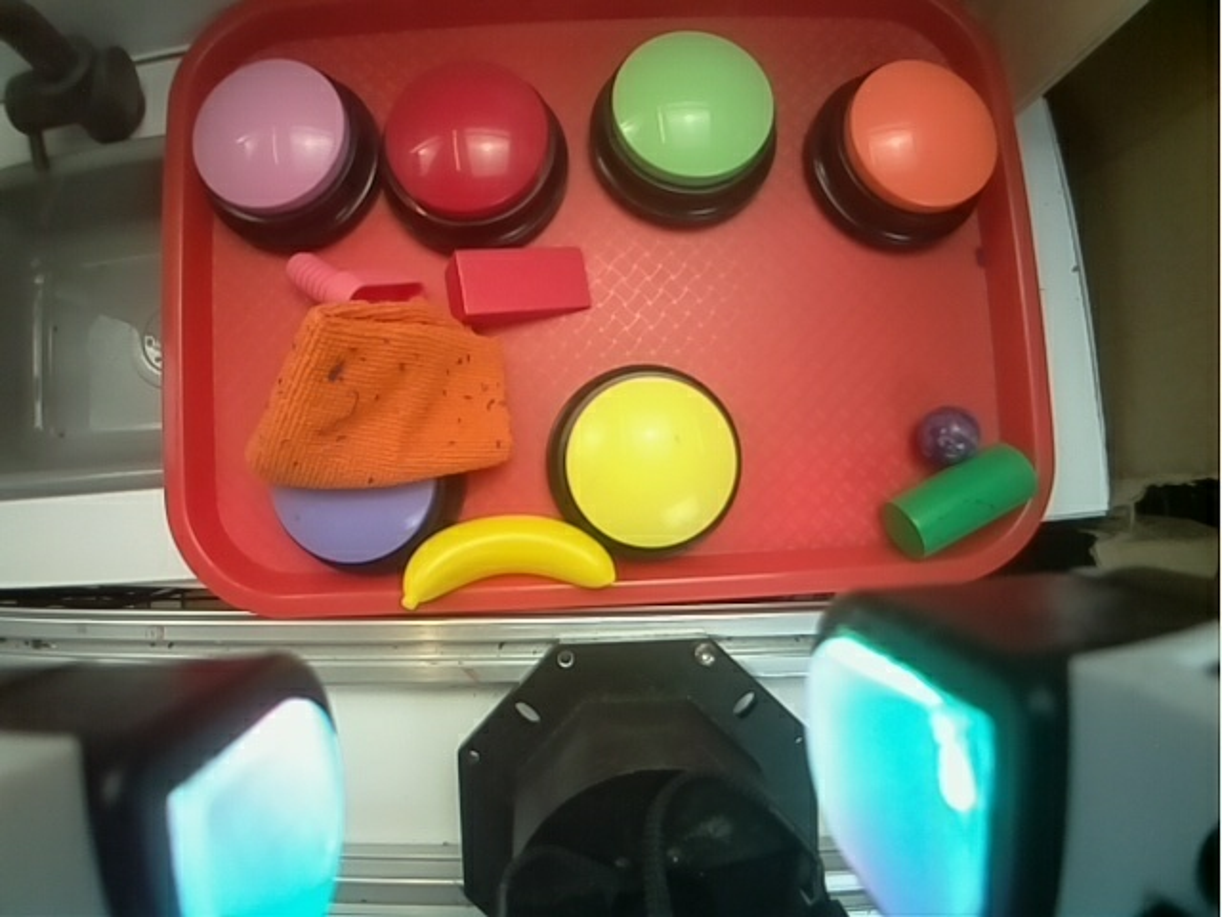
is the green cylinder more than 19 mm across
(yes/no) Yes
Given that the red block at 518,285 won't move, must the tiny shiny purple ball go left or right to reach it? left
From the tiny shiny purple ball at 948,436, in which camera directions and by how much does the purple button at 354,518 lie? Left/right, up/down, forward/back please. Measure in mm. left by 265 / down by 37 / forward by 1
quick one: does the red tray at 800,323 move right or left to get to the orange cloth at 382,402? left
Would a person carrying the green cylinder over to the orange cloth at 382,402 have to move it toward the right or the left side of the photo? left
